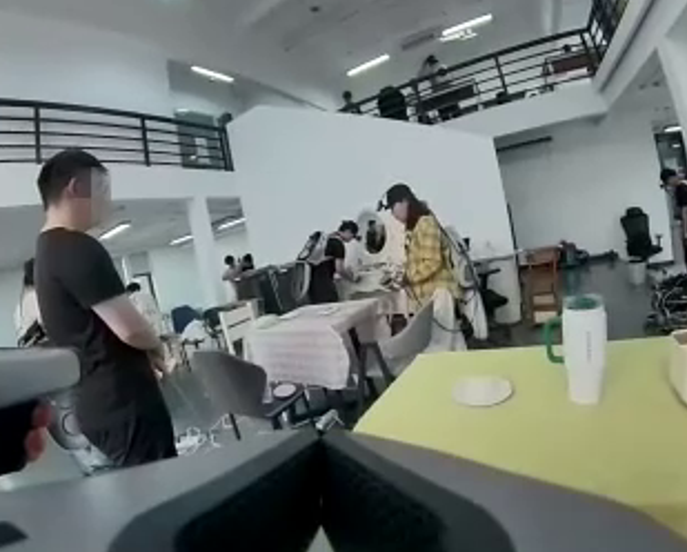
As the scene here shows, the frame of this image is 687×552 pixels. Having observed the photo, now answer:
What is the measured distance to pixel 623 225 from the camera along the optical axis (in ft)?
16.076

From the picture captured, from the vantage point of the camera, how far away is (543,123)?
170.44 inches

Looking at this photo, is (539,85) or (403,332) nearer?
(403,332)

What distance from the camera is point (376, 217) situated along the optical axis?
14.261ft

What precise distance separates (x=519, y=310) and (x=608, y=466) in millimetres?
3261

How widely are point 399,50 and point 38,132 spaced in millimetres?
7872

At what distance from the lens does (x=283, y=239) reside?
5137 mm

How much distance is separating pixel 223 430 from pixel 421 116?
5622 millimetres

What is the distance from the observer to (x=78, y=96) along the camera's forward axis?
334.0 cm

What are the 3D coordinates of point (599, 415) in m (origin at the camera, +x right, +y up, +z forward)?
(0.555, -0.302, 0.602)

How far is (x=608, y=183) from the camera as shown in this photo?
4.976 metres

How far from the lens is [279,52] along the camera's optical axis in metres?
6.794

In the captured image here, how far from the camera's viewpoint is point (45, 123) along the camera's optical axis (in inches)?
115.17

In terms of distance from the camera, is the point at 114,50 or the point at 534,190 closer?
the point at 114,50

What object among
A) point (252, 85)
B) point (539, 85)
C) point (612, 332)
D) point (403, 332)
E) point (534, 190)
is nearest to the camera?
point (403, 332)

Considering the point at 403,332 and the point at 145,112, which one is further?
the point at 145,112

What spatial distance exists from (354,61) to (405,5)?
207.9cm

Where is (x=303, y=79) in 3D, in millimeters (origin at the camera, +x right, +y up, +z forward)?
(-961, 4893, 7529)

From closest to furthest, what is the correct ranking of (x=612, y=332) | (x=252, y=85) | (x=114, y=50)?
(x=612, y=332)
(x=114, y=50)
(x=252, y=85)

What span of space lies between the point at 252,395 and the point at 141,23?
592.2 cm

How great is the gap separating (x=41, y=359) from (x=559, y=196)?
683.9cm

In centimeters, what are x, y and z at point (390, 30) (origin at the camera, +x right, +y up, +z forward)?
(118.5, 592.9, 696.2)

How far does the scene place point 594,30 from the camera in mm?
3706
